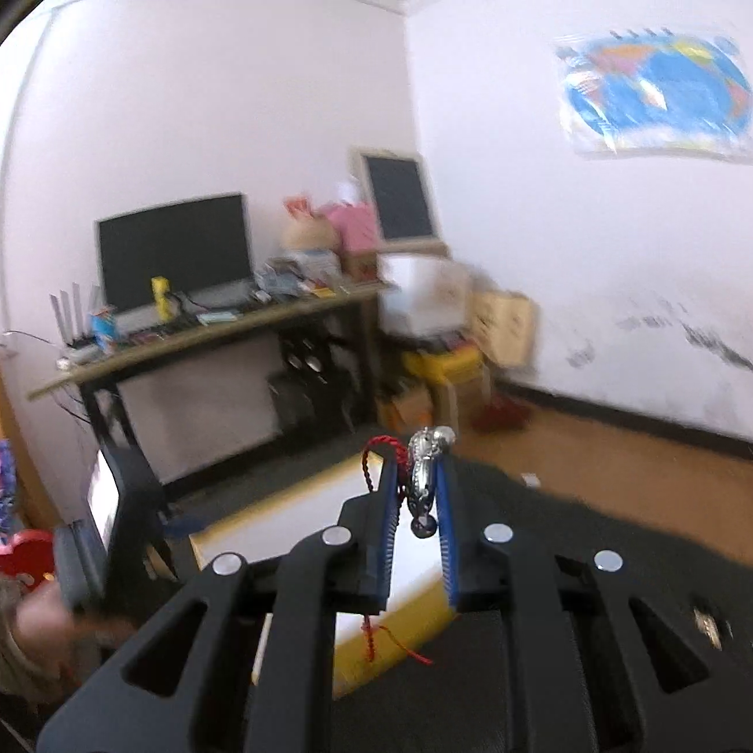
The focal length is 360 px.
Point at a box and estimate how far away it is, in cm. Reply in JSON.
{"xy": [503, 317], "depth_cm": 163.8}
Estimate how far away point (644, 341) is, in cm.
131.2
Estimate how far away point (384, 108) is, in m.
1.599
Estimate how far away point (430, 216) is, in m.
1.884
